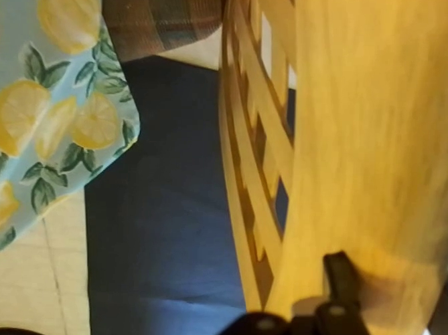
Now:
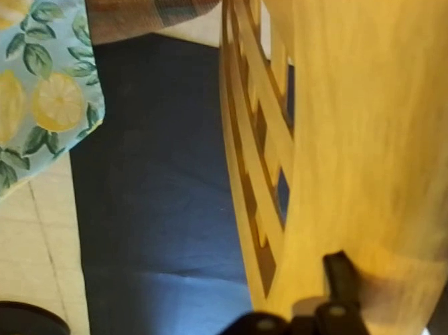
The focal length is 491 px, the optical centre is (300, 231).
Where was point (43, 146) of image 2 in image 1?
[80, 164]
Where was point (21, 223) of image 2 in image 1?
[29, 248]
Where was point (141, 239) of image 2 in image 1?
[150, 265]
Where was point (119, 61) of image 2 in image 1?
[140, 88]
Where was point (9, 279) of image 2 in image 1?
[13, 305]
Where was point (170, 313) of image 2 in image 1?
out of view
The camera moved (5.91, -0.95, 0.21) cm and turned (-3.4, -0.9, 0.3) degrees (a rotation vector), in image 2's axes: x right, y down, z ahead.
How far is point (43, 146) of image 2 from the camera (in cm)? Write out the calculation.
Same point in image 1: (80, 164)
Lens distortion: small
Corrected for the turn = (80, 164) rotated by (3.4, 0.9, -0.3) degrees = (87, 136)
Parallax in x = 87 - 43 = 44 px
Pixels from centre = 87 - 300 = -213 px
Depth = (focal length · move right - pixels from centre · move ahead) / parallax = (491 · 5.91 - (-213) · 0.21) / 44 = (2901.81 - (-44.73)) / 44 = 2946.54 / 44 = 67.0 cm
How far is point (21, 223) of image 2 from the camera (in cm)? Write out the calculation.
Same point in image 1: (29, 248)
Lens distortion: small
Corrected for the turn = (29, 248) rotated by (3.4, 0.9, -0.3) degrees = (39, 220)
Parallax in x = 39 - 21 = 18 px
Pixels from centre = 39 - 300 = -261 px
Depth = (focal length · move right - pixels from centre · move ahead) / parallax = (491 · 5.91 - (-261) · 0.21) / 18 = (2901.81 - (-54.81)) / 18 = 2956.62 / 18 = 164.3 cm
